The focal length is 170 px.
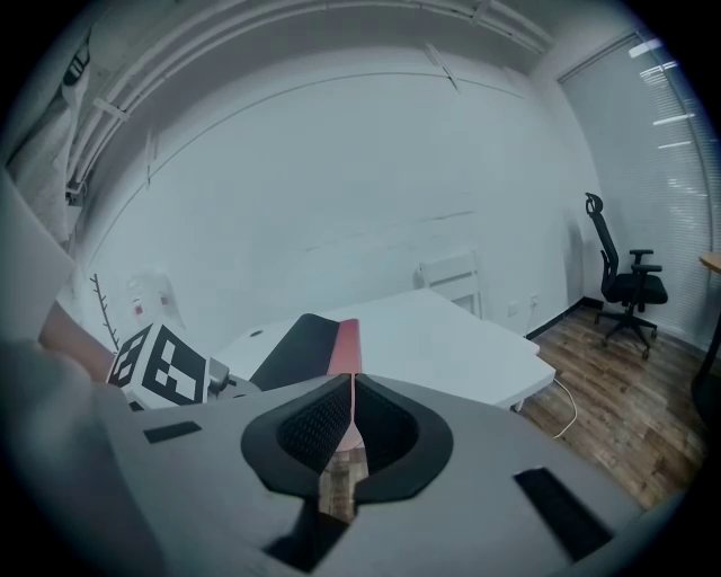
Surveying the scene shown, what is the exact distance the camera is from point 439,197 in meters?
0.81

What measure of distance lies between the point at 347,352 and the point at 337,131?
3.486ft

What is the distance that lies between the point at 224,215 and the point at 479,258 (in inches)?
57.31

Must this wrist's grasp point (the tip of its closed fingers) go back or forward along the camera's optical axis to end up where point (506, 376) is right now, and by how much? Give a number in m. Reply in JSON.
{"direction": "forward", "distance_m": 0.073}

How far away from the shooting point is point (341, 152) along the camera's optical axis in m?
0.75

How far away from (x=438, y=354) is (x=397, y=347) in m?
0.09

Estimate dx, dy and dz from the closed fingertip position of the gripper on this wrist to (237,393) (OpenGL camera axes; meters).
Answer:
(-0.135, -0.069, -0.048)

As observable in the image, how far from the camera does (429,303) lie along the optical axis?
0.53 m

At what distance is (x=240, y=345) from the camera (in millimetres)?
579

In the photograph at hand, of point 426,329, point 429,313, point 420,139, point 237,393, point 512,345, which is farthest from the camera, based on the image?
point 420,139

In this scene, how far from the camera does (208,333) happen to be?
89.5 cm

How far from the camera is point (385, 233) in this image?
83.8 centimetres

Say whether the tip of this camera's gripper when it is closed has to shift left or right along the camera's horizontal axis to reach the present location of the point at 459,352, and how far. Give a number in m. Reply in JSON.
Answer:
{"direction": "right", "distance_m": 0.187}

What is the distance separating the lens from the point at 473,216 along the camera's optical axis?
83.3 centimetres

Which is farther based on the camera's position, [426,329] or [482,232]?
[482,232]

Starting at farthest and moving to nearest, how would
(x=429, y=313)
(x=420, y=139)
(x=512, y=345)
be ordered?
(x=420, y=139), (x=429, y=313), (x=512, y=345)

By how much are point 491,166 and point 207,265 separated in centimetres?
185.4

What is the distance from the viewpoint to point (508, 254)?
875 mm

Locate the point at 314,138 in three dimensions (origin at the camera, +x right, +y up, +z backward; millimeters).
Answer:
(-241, 815, -726)

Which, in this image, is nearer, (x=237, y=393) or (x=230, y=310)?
(x=237, y=393)

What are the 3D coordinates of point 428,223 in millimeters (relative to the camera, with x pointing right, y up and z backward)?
(367, 346, -835)

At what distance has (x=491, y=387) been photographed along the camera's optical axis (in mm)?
177

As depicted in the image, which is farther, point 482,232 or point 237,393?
point 482,232

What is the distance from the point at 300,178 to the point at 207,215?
60.9 cm

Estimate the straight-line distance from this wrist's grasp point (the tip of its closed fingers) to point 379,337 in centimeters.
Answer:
32.1

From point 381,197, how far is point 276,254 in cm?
61.6

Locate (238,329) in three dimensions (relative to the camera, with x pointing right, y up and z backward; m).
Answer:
(-0.737, -0.248, -0.896)
